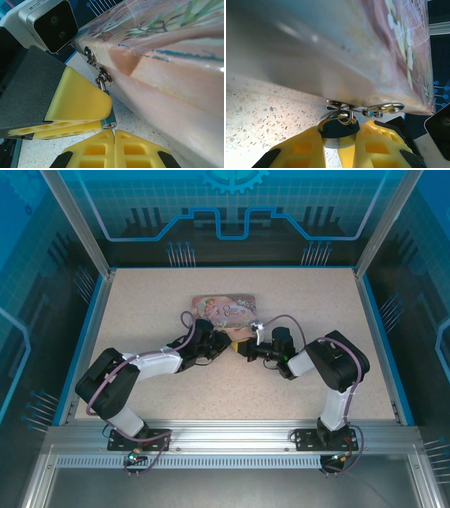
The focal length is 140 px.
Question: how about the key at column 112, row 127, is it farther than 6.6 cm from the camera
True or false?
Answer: true

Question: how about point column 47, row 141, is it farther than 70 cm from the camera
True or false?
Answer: false

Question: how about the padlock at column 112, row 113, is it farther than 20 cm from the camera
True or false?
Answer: false

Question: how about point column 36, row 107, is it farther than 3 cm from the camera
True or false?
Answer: true

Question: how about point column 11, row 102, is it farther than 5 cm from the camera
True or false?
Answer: true

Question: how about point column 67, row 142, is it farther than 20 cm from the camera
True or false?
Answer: true

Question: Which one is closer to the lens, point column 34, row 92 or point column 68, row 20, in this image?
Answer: point column 34, row 92

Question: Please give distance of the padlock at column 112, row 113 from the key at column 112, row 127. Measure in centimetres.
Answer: 1.0

